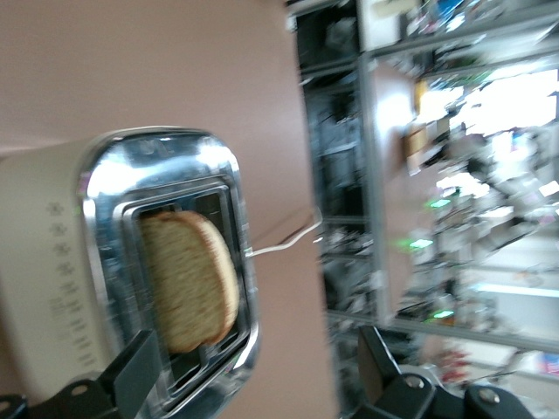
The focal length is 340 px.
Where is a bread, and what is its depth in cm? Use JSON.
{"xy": [193, 275], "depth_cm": 23.9}
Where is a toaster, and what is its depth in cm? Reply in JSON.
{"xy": [76, 296], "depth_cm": 21.5}
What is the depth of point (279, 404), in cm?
70.7
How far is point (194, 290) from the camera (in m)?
0.241
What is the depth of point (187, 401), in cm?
26.0
